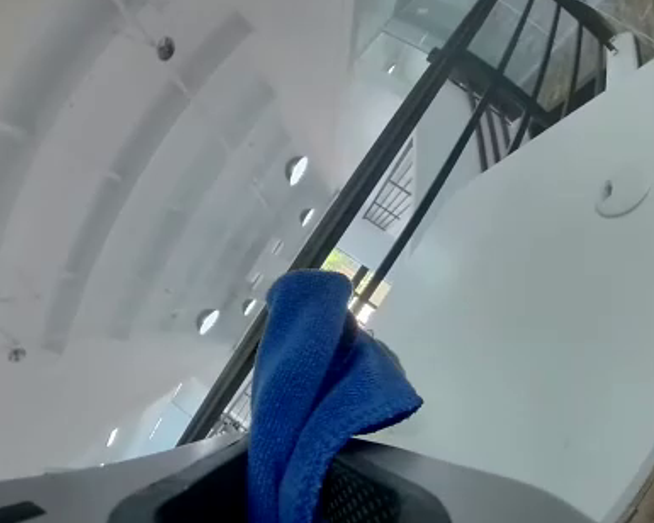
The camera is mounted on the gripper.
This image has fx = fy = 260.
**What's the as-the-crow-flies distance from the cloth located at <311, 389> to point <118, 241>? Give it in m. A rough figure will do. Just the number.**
4.0

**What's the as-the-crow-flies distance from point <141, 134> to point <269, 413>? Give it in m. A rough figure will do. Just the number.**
3.8

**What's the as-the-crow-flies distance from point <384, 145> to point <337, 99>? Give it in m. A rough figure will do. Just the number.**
3.9

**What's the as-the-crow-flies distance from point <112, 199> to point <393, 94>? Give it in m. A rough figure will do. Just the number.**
4.1

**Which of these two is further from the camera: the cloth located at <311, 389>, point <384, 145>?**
point <384, 145>

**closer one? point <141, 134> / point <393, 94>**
point <141, 134>

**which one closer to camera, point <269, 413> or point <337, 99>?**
point <269, 413>

